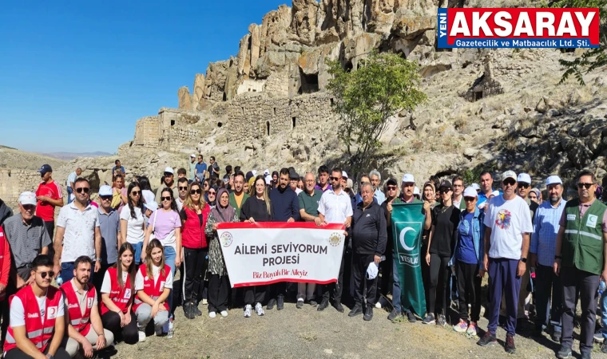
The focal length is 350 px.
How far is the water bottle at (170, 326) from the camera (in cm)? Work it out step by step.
Edges: (171, 314), (169, 338)
Real span ≈ 34.5 cm
Apparent span = sqrt((171 - 169)^2 + (338 - 314)^2) = 24 px
Depth = focal length * real span / apparent span = 350 * 34.5 / 24 = 503.1 cm
